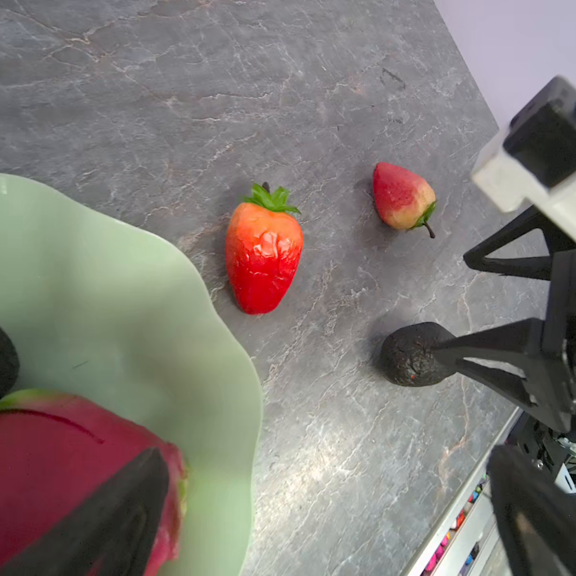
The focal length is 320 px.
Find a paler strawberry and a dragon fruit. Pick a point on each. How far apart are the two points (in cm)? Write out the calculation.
Paler strawberry: at (402, 197), depth ≈ 31.3 cm
Dragon fruit: at (3, 463), depth ≈ 10.8 cm
Offset in the image plane ≈ 22.9 cm
Depth offset = 31.3 − 10.8 = 20.5 cm
Total distance = √(offset in the image plane² + depth offset²) = √(22.9² + 20.5²) = 30.7 cm
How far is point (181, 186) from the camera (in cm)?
24.9
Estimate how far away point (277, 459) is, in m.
0.23
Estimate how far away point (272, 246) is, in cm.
22.1
